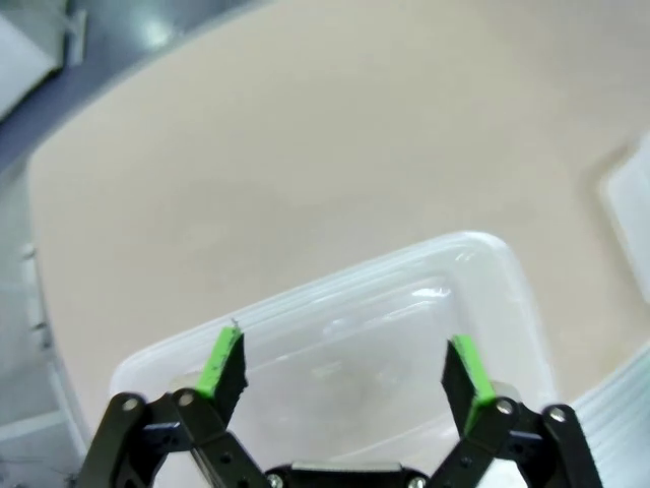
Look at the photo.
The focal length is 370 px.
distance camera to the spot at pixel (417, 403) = 327 mm
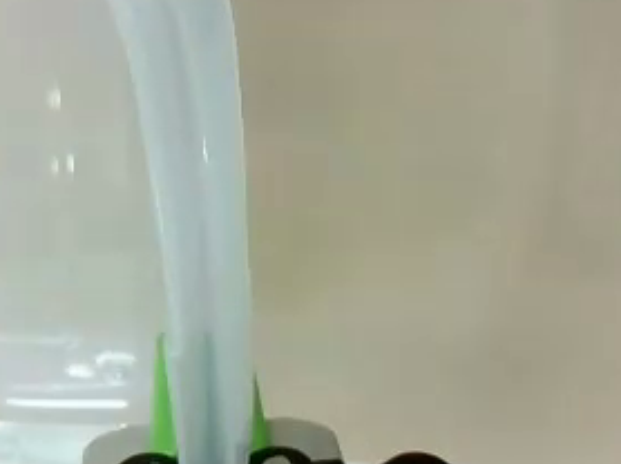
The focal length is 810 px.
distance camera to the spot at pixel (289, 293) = 382 mm
